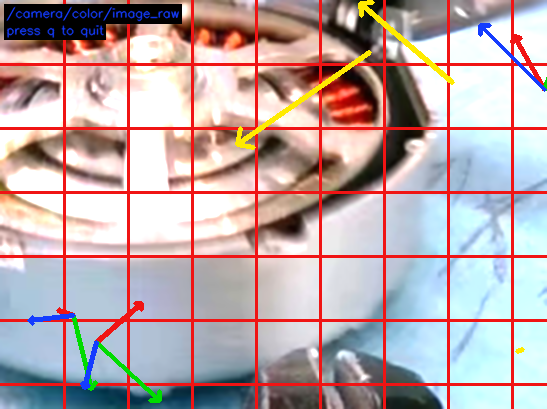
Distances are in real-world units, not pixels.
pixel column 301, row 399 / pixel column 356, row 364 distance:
0.5in
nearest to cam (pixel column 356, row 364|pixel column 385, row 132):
pixel column 356, row 364
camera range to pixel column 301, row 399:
3.1in
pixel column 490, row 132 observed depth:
7.5in
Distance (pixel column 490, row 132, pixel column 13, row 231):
4.7in
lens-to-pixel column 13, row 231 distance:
4.2in
